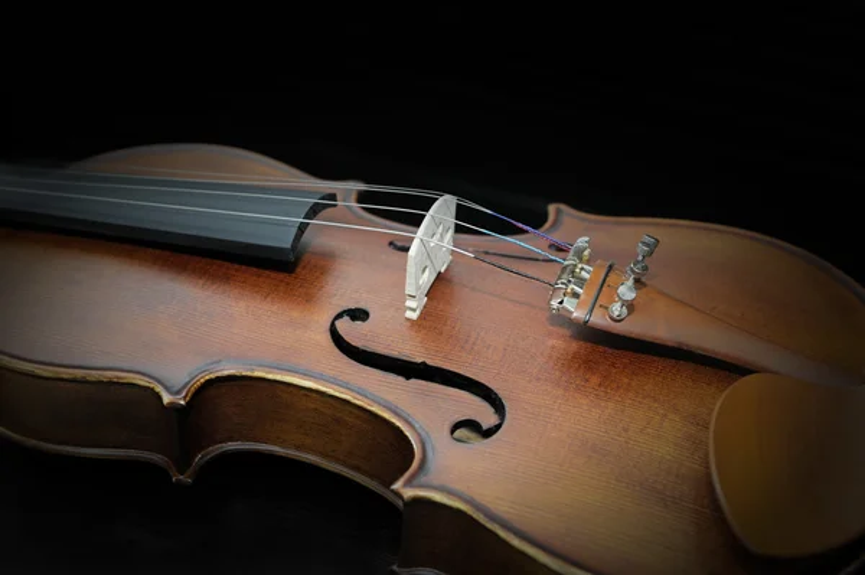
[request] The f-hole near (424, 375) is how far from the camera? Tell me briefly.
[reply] It's 410 mm away.
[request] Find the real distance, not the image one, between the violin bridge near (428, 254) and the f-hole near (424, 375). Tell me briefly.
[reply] Somewhere around 43 mm.
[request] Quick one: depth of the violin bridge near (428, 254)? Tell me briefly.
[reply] That's 426 mm.
